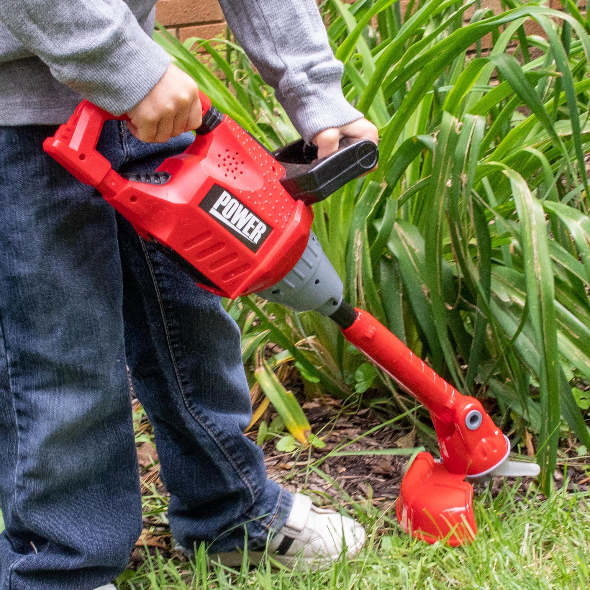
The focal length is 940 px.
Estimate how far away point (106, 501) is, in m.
1.02
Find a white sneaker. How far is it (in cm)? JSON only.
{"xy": [306, 538], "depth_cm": 112.3}
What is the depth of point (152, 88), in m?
0.85
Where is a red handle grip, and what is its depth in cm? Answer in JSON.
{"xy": [84, 146], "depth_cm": 86.9}
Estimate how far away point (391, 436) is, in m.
1.33
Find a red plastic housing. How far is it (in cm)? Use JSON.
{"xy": [197, 200], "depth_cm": 91.3}
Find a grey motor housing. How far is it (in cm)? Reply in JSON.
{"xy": [309, 283], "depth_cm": 98.8}
